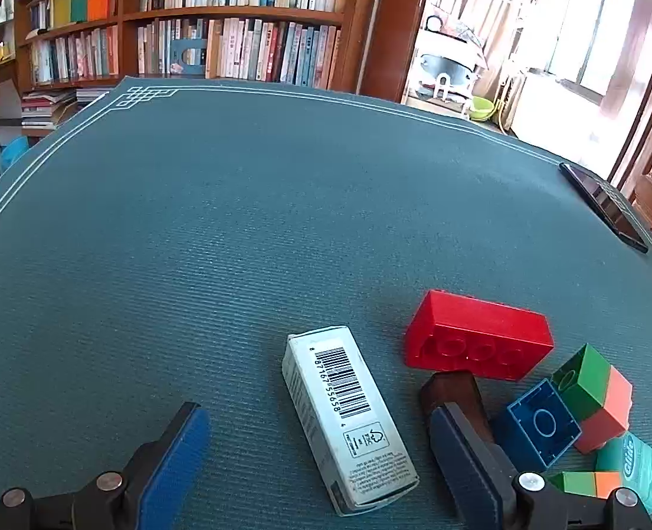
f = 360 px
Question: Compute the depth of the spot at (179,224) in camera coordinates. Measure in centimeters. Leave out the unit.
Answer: 19.5

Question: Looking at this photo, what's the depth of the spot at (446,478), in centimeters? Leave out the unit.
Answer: 8.9

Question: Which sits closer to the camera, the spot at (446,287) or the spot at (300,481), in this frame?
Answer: spot at (300,481)

